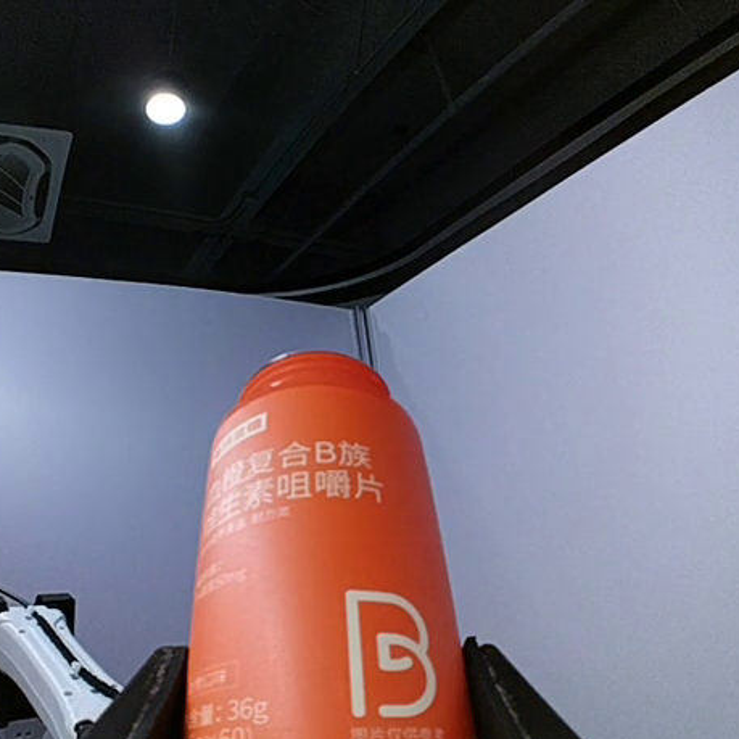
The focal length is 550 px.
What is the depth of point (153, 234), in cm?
278.8
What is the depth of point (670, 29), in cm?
160.1
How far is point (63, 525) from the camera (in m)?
0.79
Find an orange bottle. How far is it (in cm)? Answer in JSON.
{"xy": [327, 668], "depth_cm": 7.0}
